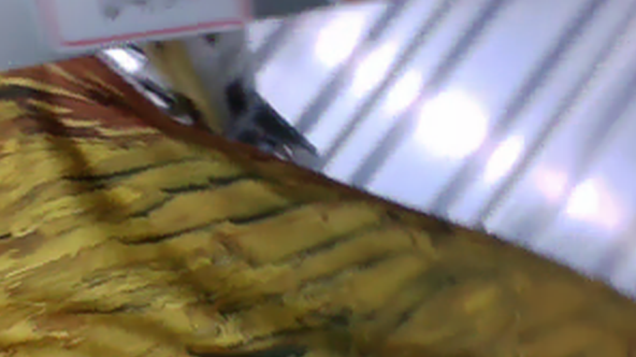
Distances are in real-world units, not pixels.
Kindly provide the distance between the spot at (241, 130) and the spot at (37, 181).
Answer:
10.9 cm
If you stretched a string from the spot at (634, 24) straight to the spot at (299, 321), how long would it be?
Answer:
22.3 cm
Estimate the distance between the camera and the spot at (241, 130).
Answer:
45.6 cm
What's the range from the camera to the spot at (3, 104)?
Answer:
48.4 cm
distance from camera to the spot at (37, 181)?
Answer:
47.5 cm
How distant is the spot at (521, 140) from the spot at (3, 104)?
Answer:
26.1 cm
